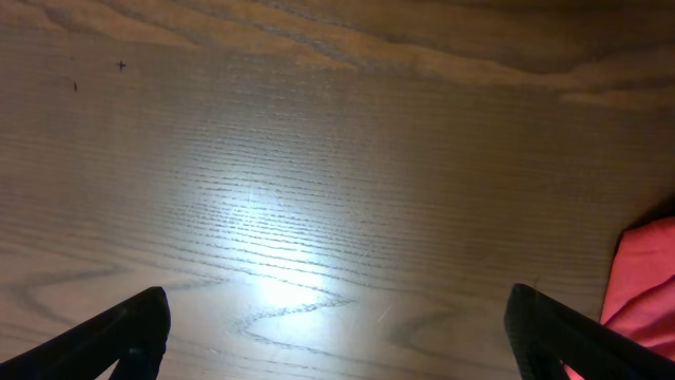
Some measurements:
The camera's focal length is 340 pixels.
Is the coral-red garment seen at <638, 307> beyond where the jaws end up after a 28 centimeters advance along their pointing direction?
No.

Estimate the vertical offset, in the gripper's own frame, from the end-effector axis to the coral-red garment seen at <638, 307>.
12.8 centimeters down.

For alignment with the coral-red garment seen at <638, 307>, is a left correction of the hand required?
No.

